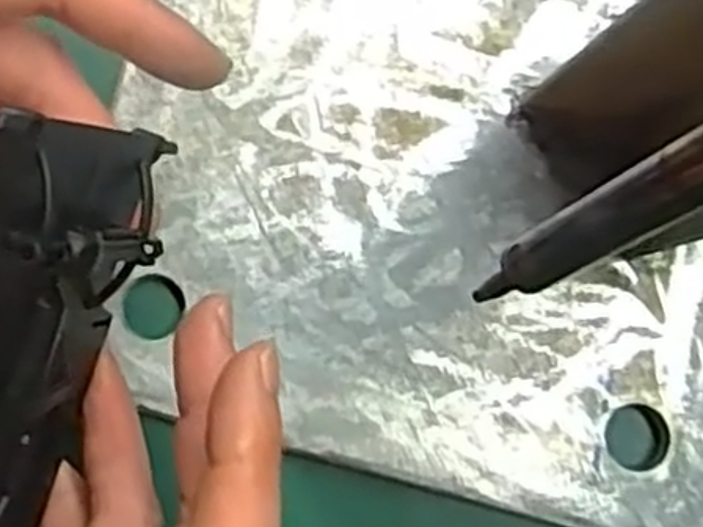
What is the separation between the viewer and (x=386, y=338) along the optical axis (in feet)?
0.981

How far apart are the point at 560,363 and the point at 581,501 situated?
0.124ft

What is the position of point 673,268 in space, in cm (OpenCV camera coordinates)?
(9.3, 0.1, 31.2)

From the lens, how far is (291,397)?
294 mm

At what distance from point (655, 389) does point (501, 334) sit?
0.046m

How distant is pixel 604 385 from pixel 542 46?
0.101m

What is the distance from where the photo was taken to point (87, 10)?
0.227m

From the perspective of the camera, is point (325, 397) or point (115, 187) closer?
point (115, 187)

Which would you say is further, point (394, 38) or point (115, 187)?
point (394, 38)

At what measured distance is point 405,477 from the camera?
0.971 feet

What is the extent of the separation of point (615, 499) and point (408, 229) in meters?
0.093

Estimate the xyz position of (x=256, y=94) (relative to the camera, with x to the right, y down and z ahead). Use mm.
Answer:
(-28, -50, 302)

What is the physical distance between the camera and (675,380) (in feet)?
1.011

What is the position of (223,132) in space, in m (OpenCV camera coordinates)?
(-0.038, -0.039, 0.299)

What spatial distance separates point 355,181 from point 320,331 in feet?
0.147

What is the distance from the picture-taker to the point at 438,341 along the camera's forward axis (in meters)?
0.300

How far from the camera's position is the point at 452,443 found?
29.8 centimetres

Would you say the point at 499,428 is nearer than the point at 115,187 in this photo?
No

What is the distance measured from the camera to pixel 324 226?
0.983 feet

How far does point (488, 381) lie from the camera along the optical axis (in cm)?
30.1

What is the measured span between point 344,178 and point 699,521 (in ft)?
0.448
